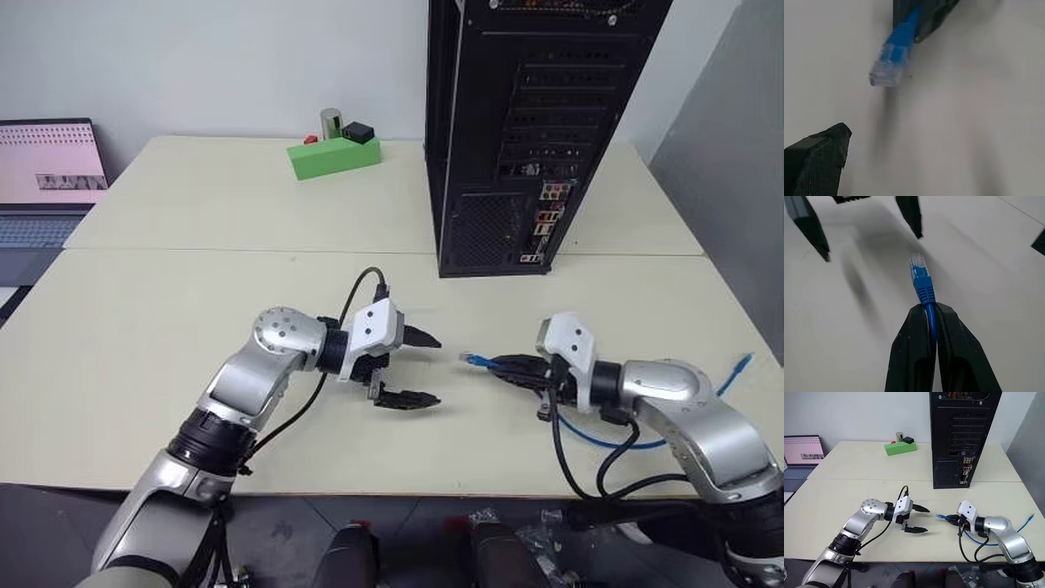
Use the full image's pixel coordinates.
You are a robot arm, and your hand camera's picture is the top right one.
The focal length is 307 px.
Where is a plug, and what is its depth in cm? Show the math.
Pixel: (889, 64)
Edges: (885, 43), (910, 53)
Apparent size = sqrt((910 - 885)^2 + (53 - 43)^2) = 27 px
True size ≈ 1.2 cm
Distance = focal length * true size / apparent size = 307 * 1.2 / 27 = 13.6 cm
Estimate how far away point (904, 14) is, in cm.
14.6
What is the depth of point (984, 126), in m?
0.179
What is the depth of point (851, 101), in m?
0.194
